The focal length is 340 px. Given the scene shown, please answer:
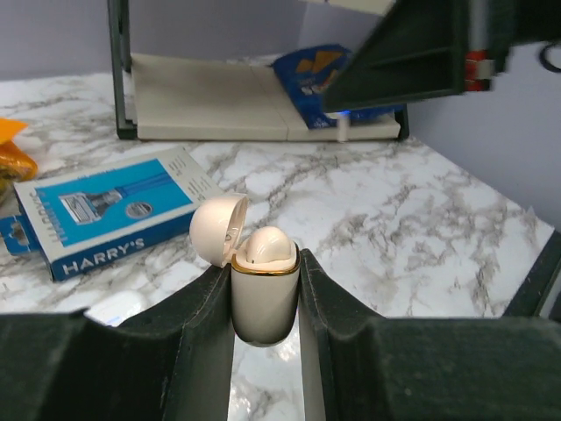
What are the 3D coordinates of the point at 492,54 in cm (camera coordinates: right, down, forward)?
(10.5, -8.0, 17.0)

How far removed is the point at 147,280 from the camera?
340 mm

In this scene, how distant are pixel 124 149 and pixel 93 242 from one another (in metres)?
0.195

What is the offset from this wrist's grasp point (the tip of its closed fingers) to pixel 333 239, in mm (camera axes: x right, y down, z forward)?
(71, 14, 292)

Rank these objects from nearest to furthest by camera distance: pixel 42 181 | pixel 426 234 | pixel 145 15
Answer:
pixel 42 181 → pixel 426 234 → pixel 145 15

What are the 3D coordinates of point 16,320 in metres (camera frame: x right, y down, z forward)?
(-0.027, 0.011, 0.035)

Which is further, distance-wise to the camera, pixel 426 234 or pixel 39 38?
pixel 39 38

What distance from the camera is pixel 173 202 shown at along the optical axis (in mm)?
381

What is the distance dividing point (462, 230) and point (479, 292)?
0.381ft

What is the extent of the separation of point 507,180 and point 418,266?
36.1cm

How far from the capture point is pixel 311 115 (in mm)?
583

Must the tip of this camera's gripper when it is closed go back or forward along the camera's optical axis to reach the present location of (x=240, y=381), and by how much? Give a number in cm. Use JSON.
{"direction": "forward", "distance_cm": 14.3}

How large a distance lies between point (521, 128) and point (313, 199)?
1.404ft

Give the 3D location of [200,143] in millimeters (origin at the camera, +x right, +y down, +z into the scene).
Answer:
(-125, -108, 520)

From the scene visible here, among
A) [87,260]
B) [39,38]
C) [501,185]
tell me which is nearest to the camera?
[87,260]

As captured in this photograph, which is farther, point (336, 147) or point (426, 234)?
point (336, 147)

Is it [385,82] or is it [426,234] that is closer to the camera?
[385,82]

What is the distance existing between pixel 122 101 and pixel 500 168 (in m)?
0.674

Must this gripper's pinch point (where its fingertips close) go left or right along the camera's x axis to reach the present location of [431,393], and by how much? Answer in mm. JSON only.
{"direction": "right", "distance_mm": 19}

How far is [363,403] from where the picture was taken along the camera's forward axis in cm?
4.0

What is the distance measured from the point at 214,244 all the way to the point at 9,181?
36.5cm

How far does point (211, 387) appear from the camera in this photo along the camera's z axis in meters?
0.090

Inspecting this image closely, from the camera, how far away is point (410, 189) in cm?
56.7

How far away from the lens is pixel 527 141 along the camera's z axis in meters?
0.612

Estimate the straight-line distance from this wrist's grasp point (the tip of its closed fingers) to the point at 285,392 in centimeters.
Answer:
19.8

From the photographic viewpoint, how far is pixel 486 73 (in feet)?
0.569

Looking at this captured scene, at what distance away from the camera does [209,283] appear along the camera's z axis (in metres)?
0.104
